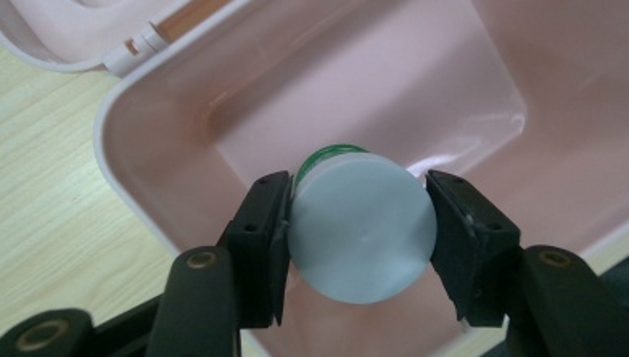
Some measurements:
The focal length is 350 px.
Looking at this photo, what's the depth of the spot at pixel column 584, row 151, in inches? 7.9 inches
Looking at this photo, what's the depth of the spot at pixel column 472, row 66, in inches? 9.7 inches
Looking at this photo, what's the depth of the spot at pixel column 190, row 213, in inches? 6.1 inches
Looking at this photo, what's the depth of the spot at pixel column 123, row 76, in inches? 4.4 inches
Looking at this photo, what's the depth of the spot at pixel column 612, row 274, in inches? 14.5 inches
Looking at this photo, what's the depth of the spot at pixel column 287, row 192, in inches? 4.0 inches
